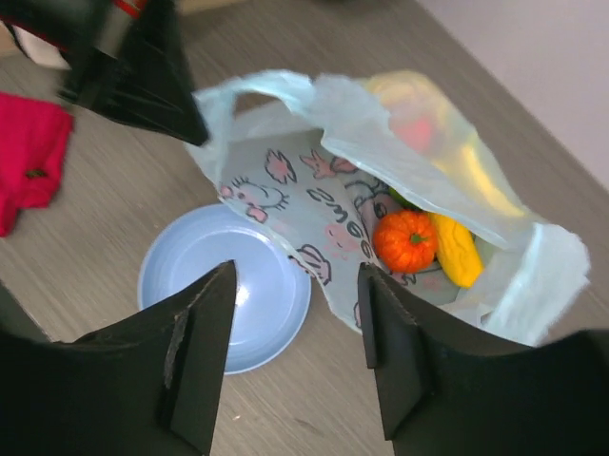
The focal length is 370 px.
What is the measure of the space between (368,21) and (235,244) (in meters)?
0.377

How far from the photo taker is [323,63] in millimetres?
519

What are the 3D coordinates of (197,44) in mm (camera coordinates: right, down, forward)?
(-147, -250, 503)

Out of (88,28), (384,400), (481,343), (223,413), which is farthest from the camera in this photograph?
(223,413)

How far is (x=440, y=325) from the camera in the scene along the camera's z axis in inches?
3.35

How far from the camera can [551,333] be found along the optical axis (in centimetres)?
49.0

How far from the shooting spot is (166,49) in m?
0.221

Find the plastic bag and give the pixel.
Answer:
[285,204]

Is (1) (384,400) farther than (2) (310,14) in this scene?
No

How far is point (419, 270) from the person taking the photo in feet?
1.530

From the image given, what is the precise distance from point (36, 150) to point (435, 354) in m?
0.524

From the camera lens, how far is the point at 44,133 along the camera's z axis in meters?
0.449

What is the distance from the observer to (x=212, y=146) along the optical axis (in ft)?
0.984

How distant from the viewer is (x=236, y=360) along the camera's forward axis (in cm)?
42.3

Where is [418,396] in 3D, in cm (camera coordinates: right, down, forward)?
(2.4, 3.6, 7.9)

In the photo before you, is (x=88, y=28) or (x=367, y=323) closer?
(x=367, y=323)

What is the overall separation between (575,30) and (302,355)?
52.3cm

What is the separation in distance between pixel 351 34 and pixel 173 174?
32.0 cm
